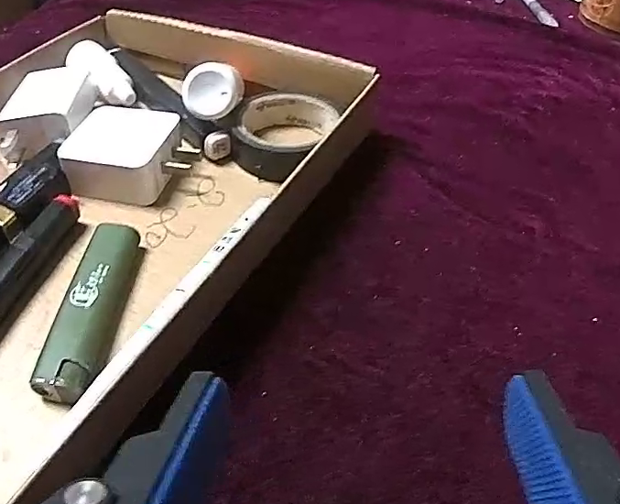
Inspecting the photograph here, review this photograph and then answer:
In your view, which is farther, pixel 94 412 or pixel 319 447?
pixel 319 447

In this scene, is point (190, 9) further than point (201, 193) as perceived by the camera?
Yes

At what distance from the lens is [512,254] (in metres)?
0.236

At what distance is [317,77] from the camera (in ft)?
0.944

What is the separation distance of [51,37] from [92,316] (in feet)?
0.992

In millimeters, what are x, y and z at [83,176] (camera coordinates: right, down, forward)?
(-104, -34, 243)

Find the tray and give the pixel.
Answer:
(317, 176)

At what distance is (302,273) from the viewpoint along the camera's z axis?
0.743 feet

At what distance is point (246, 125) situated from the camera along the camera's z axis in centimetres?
28.1

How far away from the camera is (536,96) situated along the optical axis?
336 mm

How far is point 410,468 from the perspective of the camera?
16.8 centimetres

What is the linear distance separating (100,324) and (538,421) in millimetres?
152

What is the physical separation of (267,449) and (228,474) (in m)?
0.015

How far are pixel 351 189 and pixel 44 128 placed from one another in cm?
16.1

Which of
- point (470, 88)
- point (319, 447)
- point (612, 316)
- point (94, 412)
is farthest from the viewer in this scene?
point (470, 88)

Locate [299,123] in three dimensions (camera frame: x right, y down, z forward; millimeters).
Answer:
(-6, -68, 296)

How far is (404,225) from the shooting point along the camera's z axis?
9.75 inches

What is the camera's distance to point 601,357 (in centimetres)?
19.6

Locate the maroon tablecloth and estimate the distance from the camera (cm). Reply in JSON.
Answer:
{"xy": [578, 231], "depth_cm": 24.7}
